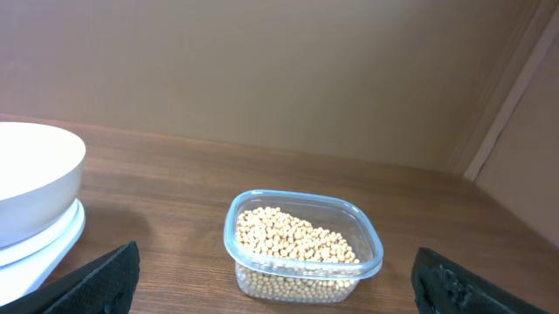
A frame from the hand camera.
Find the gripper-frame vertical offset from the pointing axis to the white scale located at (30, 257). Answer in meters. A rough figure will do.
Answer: Shift 0.12 m down.
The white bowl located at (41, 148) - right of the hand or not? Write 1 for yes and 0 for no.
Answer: 0
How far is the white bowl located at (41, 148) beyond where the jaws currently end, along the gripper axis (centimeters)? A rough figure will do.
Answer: I'd say 23 cm.
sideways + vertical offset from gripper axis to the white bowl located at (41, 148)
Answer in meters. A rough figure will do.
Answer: You'd move 0.27 m left and 0.06 m down.
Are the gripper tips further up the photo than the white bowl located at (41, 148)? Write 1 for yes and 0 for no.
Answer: 0.
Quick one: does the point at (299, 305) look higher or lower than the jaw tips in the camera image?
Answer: The point at (299, 305) is lower in the camera image.
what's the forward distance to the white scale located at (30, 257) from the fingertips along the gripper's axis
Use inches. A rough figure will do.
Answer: It's 5 in.
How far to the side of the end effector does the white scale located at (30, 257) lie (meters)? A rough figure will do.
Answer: Best guess: 0.23 m left.
